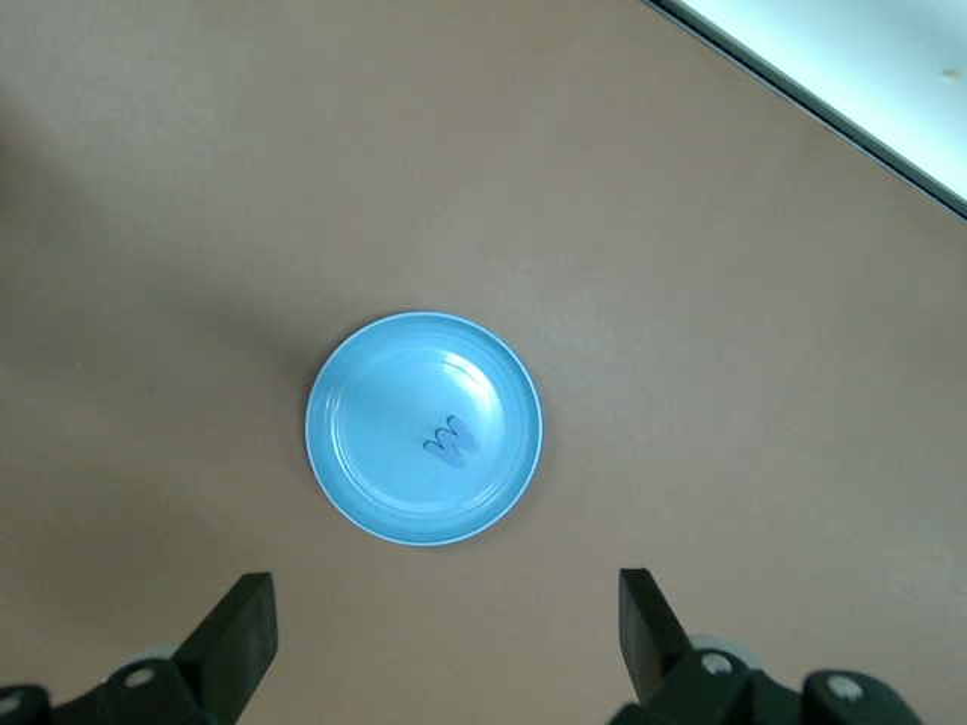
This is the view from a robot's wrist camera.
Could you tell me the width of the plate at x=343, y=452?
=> 19.8 cm
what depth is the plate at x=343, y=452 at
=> 50.2 cm
